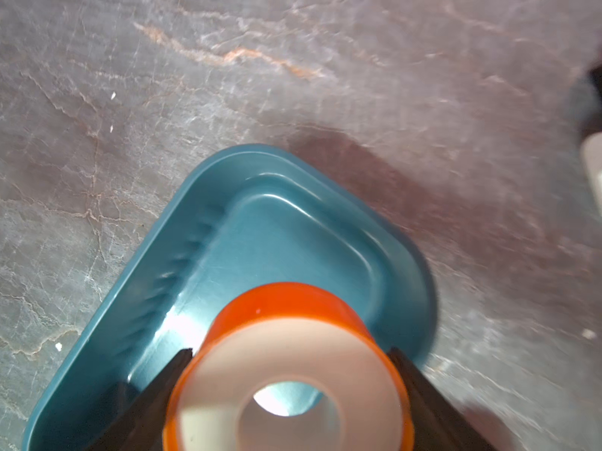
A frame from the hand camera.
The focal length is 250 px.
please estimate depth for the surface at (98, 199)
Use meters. 0.214 m
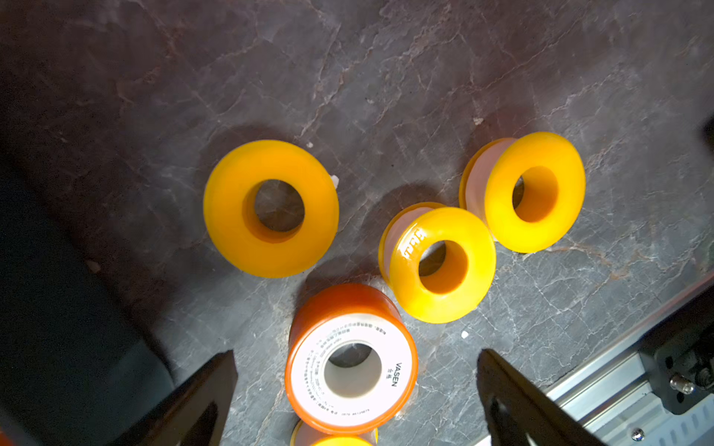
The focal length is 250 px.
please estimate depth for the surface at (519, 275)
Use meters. 0.164 m
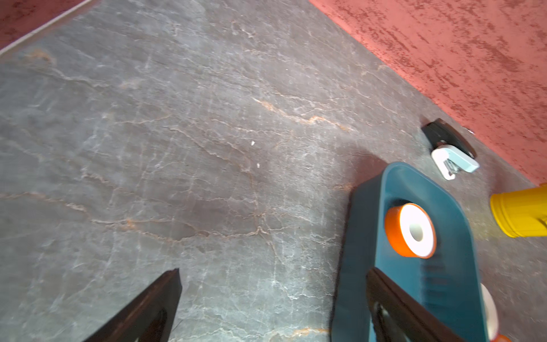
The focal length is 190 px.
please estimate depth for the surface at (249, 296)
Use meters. 0.192 m
